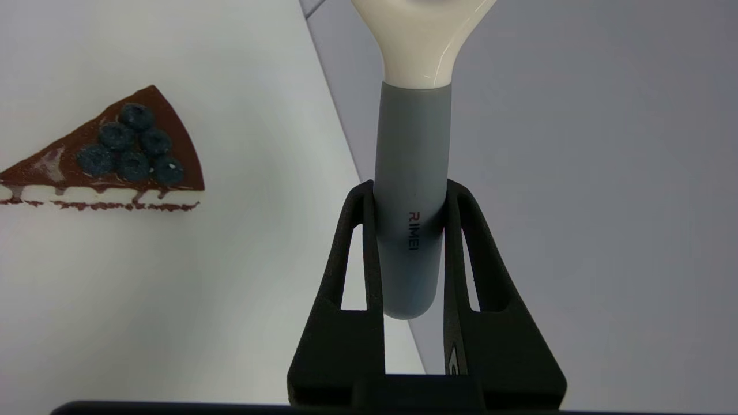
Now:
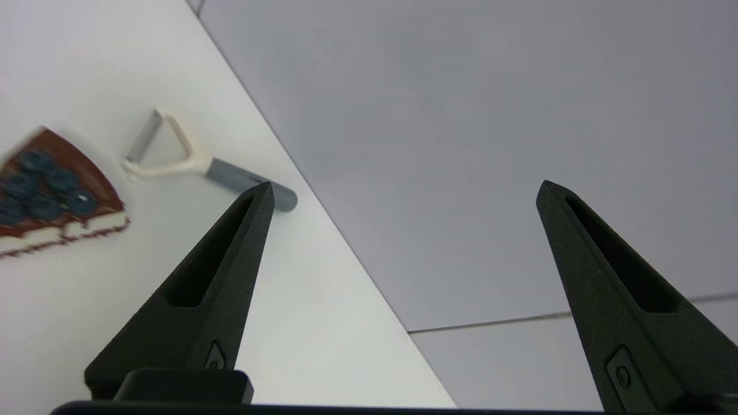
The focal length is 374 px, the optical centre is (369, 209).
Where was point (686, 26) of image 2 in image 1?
out of view
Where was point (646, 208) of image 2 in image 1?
out of view
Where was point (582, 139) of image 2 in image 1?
[720, 232]
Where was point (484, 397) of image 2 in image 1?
out of view
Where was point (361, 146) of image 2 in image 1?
hidden
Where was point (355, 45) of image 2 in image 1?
[465, 79]
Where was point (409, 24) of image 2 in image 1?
[535, 69]
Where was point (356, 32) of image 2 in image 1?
[470, 66]
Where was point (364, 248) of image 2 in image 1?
hidden
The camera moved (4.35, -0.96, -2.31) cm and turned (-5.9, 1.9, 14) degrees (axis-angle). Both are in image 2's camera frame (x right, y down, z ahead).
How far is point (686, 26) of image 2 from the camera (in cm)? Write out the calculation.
In image 1: out of view, so can't triangulate
Depth ≈ 16.7 cm
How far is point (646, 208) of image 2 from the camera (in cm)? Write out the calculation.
In image 1: out of view, so can't triangulate
Depth ≈ 21.0 cm
